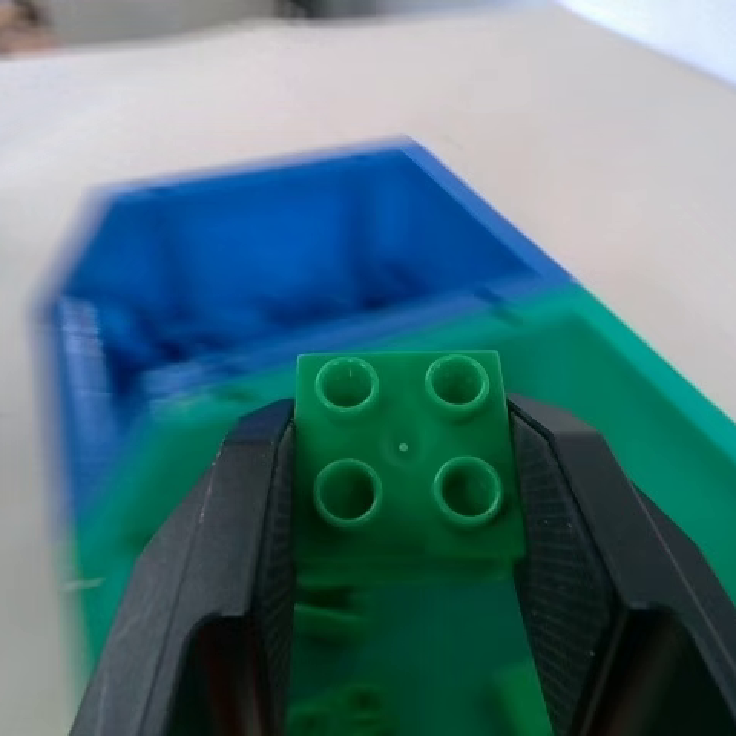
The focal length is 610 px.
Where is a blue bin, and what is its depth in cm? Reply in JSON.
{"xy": [207, 279], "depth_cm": 26.5}
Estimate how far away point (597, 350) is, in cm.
18.3
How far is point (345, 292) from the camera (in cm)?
29.7
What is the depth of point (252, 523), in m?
0.06
